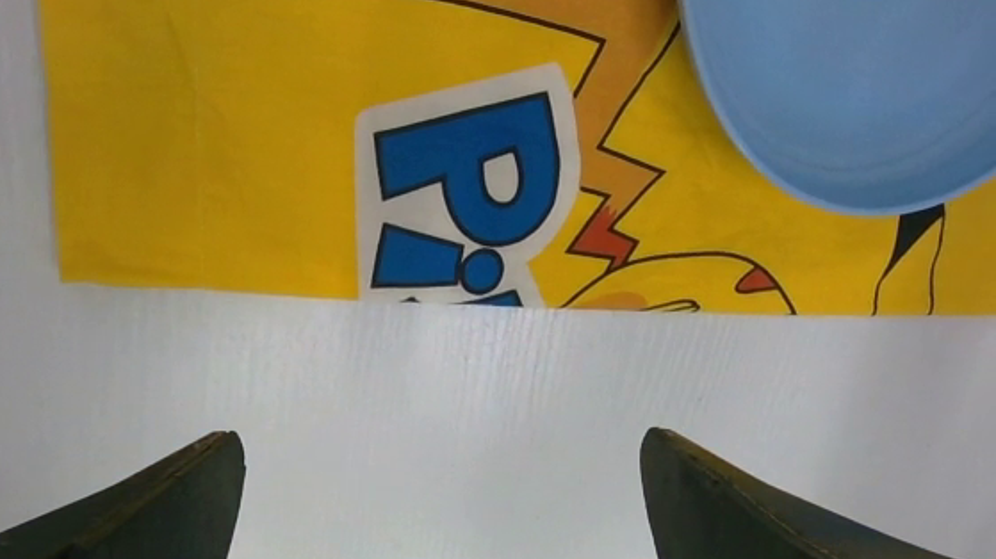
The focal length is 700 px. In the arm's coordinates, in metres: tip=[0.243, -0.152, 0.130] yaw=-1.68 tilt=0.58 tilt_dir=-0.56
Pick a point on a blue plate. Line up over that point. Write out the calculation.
Blue plate: pixel (843, 45)
Spot straight below the gripper: (355, 303)
Gap right in the image ~ 0.186 m
Gap up in the image ~ 0.087 m
Image right, in the arm's axes = (cos(yaw), sin(yaw)) = (cos(-1.68), sin(-1.68)) = (-0.109, -0.994)
Image up, in the arm's axes = (-sin(yaw), cos(yaw)) = (0.994, -0.109)
Move = gap right * image right + gap up * image up = 0.186 * (-0.109, -0.994) + 0.087 * (0.994, -0.109) = (0.066, -0.194) m
New position = tip + move = (0.243, -0.152) + (0.066, -0.194) = (0.309, -0.346) m
Length of the move = sqrt(0.066**2 + (-0.194)**2) = 0.205 m
Already lined up (within 0.02 m)? 0.205 >= 0.02, so no
